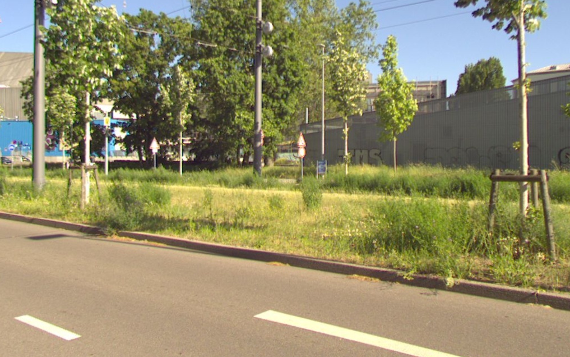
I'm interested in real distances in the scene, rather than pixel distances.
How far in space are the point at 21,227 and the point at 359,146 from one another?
3633cm

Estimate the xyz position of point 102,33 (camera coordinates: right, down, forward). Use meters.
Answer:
(-4.48, -3.46, 13.45)

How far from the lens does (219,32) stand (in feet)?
158

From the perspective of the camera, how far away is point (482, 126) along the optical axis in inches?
1516

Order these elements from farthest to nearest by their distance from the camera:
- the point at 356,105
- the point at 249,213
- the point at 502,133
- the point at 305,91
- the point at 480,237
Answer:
1. the point at 305,91
2. the point at 502,133
3. the point at 356,105
4. the point at 249,213
5. the point at 480,237

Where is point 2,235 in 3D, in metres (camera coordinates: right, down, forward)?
(-5.20, 1.01, 10.30)

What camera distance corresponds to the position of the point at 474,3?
272 inches

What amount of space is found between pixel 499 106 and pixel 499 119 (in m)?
0.87

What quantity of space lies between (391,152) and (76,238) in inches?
1416

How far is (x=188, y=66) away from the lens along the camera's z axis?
1864 inches

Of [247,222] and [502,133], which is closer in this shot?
[247,222]

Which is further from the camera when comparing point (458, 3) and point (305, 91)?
point (305, 91)

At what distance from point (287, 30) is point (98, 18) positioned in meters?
36.4

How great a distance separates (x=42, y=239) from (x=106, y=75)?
5126mm

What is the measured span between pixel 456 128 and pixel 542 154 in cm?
614

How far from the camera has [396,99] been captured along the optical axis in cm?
3589

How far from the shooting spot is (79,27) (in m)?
12.5

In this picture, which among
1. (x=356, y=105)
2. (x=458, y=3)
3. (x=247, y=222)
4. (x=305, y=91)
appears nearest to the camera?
(x=458, y=3)

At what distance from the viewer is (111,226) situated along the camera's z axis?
1000 centimetres

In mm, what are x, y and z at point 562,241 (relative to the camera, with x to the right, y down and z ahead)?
(3313, 721, 6788)

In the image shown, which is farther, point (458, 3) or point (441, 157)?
point (441, 157)

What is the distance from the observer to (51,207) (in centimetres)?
1320

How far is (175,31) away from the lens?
54223 millimetres
